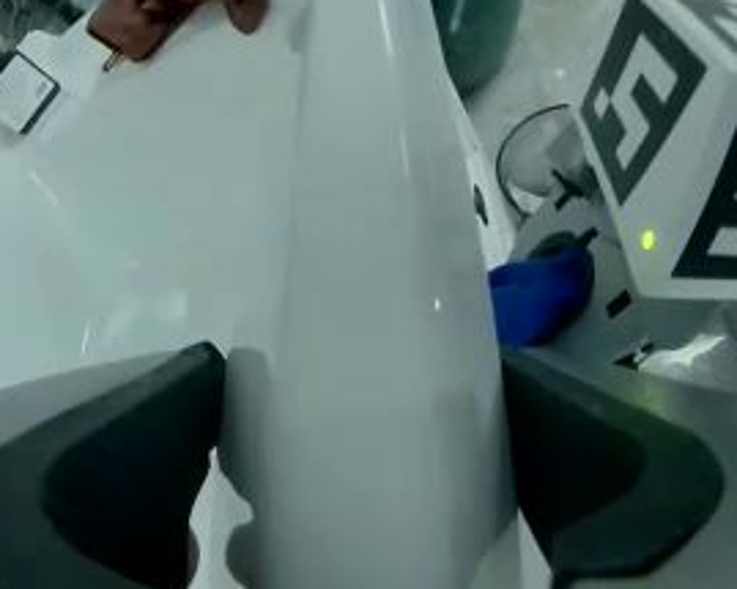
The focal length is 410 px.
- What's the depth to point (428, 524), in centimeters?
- 6.9 cm
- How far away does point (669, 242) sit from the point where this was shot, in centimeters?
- 9.3 cm
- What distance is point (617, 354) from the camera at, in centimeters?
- 15.0 cm
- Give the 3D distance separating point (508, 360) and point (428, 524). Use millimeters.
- 35 mm
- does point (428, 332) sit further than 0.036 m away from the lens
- yes
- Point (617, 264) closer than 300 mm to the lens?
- yes
